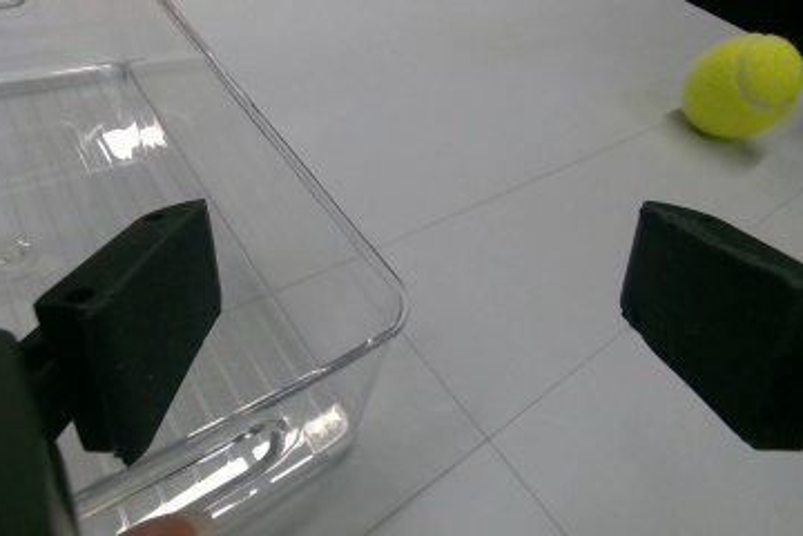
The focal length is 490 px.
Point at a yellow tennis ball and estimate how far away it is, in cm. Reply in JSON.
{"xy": [743, 83], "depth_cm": 29.9}
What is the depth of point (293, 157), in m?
0.13
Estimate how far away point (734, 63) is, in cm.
30.4
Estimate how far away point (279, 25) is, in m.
0.34
